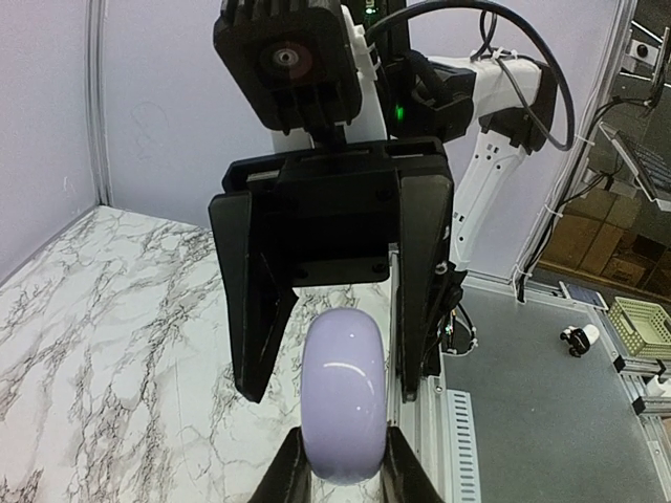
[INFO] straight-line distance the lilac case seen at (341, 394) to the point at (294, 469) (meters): 0.021
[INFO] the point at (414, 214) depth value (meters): 0.122
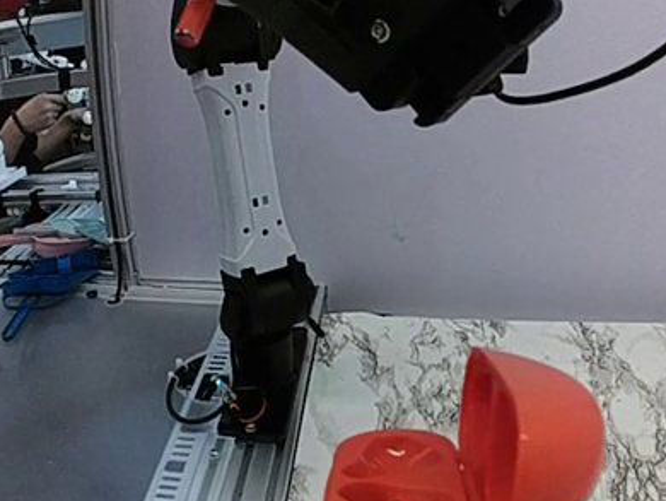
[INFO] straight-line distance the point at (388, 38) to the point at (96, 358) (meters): 0.625
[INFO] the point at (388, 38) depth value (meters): 0.167
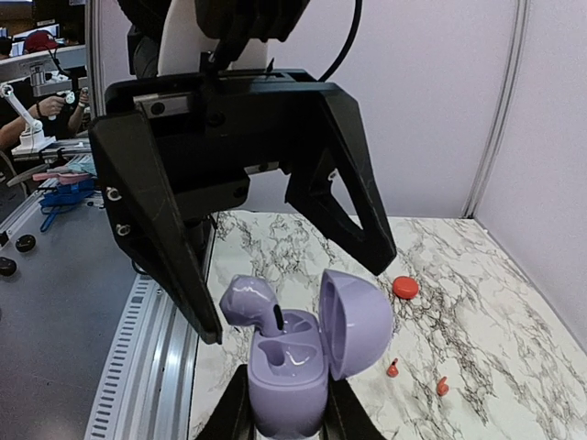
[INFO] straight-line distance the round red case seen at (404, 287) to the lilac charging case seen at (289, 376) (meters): 0.508
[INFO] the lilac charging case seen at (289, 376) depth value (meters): 0.068
